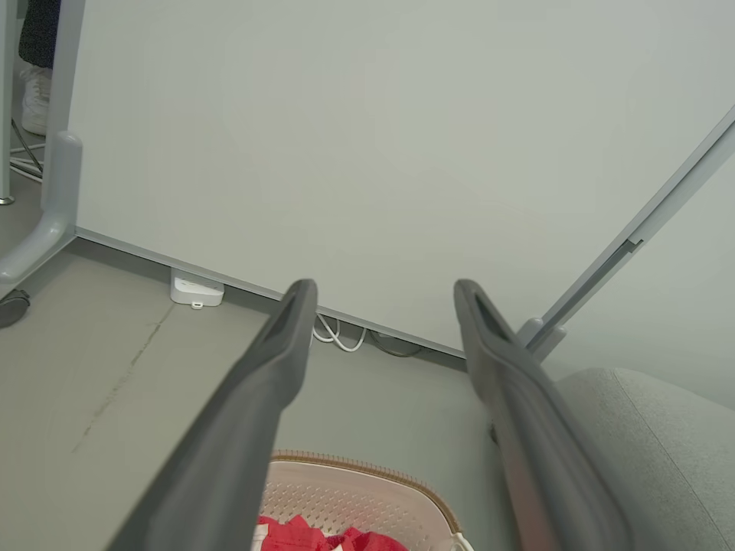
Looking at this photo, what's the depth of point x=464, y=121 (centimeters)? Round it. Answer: about 58 cm
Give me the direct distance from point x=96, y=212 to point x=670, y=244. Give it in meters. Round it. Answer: about 1.10 m
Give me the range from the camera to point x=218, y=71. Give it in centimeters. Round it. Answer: about 53 cm
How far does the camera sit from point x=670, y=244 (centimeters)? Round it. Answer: about 73 cm
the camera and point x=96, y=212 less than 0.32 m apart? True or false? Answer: false
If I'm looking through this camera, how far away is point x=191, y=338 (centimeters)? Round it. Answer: about 69 cm
